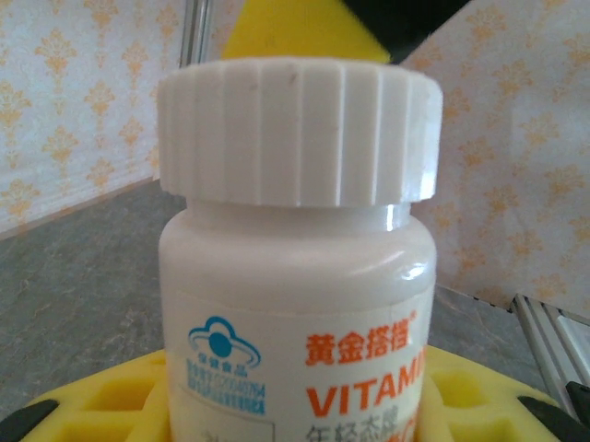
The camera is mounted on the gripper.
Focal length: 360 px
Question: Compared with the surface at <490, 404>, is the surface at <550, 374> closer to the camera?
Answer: No.

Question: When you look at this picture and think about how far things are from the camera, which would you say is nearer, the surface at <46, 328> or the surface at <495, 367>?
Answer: The surface at <46, 328>.

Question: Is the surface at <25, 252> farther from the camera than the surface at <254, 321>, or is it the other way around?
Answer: The surface at <25, 252>.

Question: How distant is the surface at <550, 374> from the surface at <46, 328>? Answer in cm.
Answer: 62.2 cm.

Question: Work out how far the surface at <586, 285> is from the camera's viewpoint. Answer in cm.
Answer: 63.4 cm.

